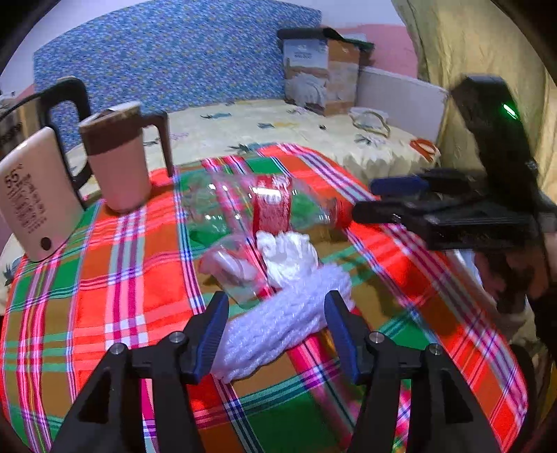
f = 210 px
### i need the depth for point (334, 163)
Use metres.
approx. 0.356 metres

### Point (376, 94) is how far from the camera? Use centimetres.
approx. 101.2 centimetres

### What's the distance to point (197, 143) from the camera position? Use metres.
approx. 0.641 metres

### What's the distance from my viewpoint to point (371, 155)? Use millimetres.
approx. 630 millimetres

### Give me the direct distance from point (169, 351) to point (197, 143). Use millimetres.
approx. 720 millimetres

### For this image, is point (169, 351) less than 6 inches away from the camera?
yep

